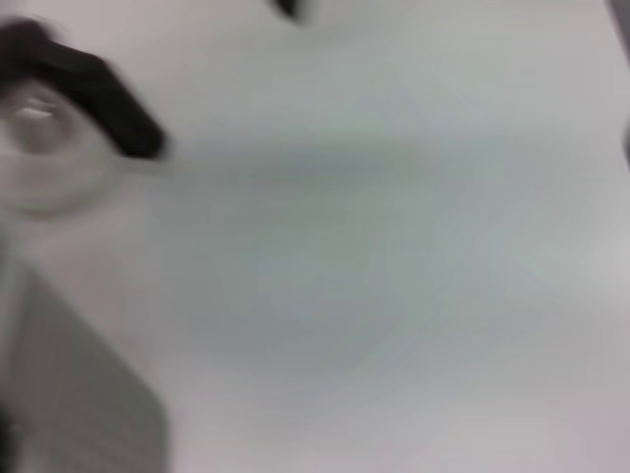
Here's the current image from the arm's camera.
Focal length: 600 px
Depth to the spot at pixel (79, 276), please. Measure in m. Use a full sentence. From the viewpoint of this photo, the spot at pixel (79, 276) is 0.431 m away.
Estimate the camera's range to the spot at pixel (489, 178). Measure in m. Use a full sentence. Looking through the camera, the spot at pixel (489, 178) is about 0.421 m away.
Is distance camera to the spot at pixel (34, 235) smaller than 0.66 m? Yes
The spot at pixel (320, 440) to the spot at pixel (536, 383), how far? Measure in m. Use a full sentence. Measured point to point, the spot at pixel (320, 440) and the spot at pixel (536, 383) are 0.127 m apart.
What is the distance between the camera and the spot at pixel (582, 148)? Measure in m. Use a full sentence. The z-distance from the camera to the spot at pixel (582, 148) is 0.423 m.
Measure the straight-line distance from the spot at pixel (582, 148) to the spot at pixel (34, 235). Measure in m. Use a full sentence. The real-world distance between the spot at pixel (582, 148) and the spot at pixel (34, 235) is approximately 0.404 m.
